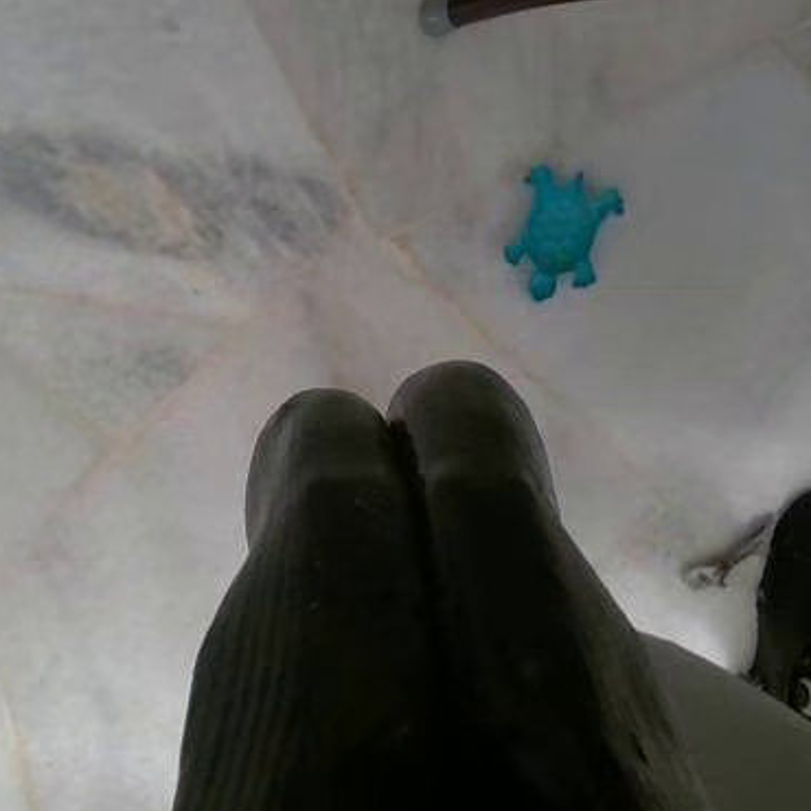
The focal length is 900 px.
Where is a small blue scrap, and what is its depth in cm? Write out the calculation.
Pixel: (566, 215)
Endpoints: (544, 299), (580, 175)
Span in the image = √((580 - 544)² + (299 - 175)²) = 129 px
Real span ≈ 9.0 cm
Distance = focal length × real span / span in the image = 900 × 9.0 / 129 = 62.8 cm
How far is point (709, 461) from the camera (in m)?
0.625
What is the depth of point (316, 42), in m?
0.643
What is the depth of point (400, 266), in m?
0.638
